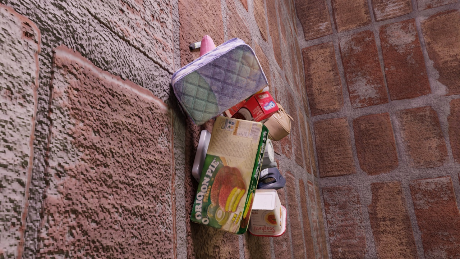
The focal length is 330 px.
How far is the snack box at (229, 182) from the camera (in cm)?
72.3
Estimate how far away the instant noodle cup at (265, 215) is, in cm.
101.3
